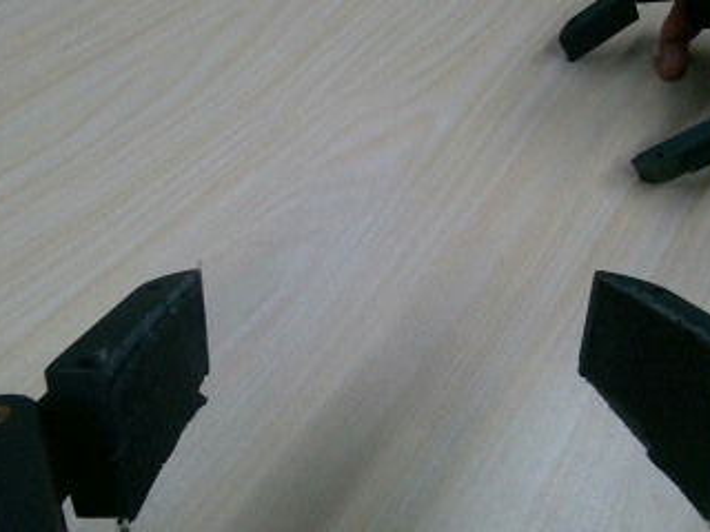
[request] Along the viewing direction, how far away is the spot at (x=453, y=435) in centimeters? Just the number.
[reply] 17.6
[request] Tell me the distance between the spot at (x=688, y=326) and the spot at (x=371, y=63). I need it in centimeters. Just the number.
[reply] 24.2
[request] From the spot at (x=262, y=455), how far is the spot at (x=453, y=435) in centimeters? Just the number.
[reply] 6.9
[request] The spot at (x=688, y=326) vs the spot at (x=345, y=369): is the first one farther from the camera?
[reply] nope
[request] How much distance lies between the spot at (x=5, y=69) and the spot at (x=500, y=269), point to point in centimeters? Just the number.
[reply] 27.7
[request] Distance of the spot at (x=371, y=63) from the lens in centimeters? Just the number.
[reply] 27.5
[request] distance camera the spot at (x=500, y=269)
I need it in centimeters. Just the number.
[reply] 21.2
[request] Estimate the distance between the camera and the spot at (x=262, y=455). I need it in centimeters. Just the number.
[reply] 16.9
